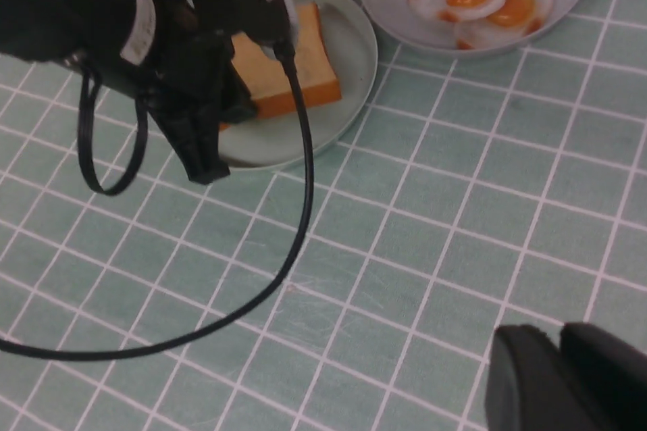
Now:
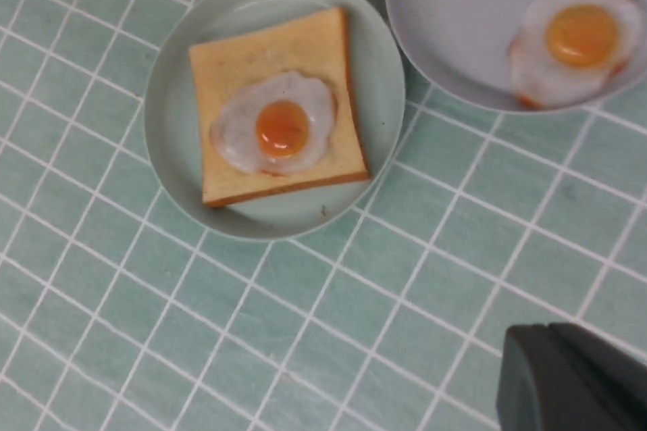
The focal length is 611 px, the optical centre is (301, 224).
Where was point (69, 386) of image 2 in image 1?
[78, 332]
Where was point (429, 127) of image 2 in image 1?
[399, 78]
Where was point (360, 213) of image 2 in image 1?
[348, 147]
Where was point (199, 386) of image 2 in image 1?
[208, 311]
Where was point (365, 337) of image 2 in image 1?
[362, 243]
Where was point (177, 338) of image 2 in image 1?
[186, 273]
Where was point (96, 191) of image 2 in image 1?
[112, 163]
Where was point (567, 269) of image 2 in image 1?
[527, 162]
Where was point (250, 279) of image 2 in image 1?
[254, 212]
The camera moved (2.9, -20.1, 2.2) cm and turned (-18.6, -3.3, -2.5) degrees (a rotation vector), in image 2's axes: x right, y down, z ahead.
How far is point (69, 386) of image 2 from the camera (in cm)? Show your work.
In image 1: (78, 332)
Lens distortion: small
Without the rotation = (78, 332) rotated by (18.6, 3.3, 2.5) degrees = (118, 123)
Disparity in y = 123 − 386 = -263 px
Pixels from centre = 123 − 224 = -101 px
Depth = (focal length × move down − pixels from centre × move ahead) / disparity = (611 × (-20.1) − (-101) × 2.2) / (-263) = (-12281.1 − (-222.2)) / (-263) = -12058.9 / (-263) = 45.9 cm
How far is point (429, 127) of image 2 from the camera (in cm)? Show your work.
In image 1: (399, 78)
Lens distortion: small
Without the rotation = (399, 78) rotated by (18.6, 3.3, 2.5) degrees = (465, -156)
Disparity in y = -156 − 127 = -283 px
Pixels from centre = -156 − 224 = -380 px
Depth = (focal length × move down − pixels from centre × move ahead) / disparity = (611 × (-20.1) − (-380) × 2.2) / (-283) = (-12281.1 − (-836)) / (-283) = -11445.1 / (-283) = 40.4 cm
